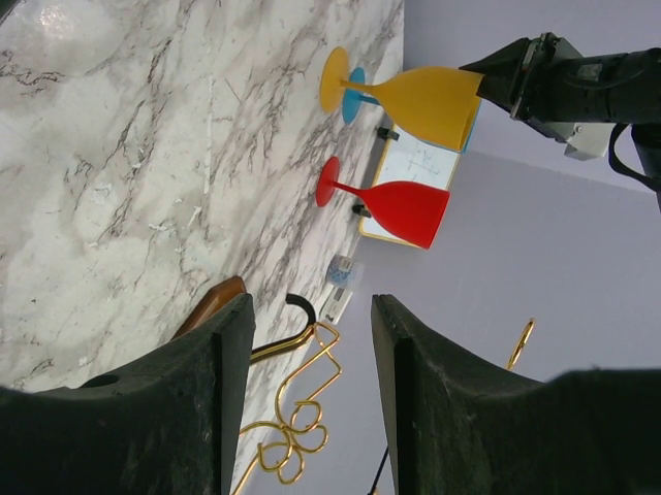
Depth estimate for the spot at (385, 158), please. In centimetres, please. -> 73.6
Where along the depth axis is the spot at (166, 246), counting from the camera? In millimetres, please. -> 304
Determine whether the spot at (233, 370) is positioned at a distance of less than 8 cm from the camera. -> No
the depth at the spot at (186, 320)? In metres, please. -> 0.363
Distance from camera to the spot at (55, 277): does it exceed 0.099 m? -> Yes
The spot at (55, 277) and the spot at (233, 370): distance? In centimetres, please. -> 17.3
